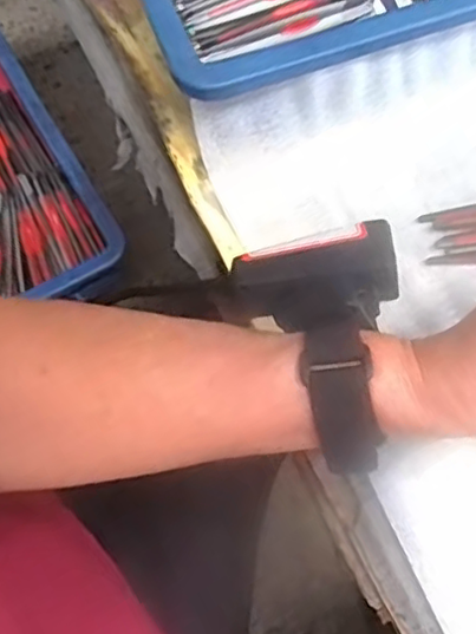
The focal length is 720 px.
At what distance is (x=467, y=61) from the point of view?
408 millimetres

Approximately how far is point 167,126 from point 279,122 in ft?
0.212

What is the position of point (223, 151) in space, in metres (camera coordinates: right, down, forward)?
(-0.006, -0.092, 0.404)

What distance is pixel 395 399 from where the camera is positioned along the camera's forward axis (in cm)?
27.9

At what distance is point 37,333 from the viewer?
0.942 feet

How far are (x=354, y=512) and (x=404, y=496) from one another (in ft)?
0.116

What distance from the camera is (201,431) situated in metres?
0.290

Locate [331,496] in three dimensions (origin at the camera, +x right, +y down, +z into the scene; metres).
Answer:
(0.050, 0.092, 0.376)

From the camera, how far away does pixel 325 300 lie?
11.37 inches

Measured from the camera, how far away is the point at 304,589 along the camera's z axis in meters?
0.849

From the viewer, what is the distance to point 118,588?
0.384 meters

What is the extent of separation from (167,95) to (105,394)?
0.218m

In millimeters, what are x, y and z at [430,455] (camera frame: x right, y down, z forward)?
(94, 67, 345)

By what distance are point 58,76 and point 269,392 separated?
94.5 cm

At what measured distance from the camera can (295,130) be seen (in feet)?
1.332

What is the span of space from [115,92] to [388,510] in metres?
0.308

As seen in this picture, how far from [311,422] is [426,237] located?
0.157 metres

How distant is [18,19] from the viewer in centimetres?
113.9
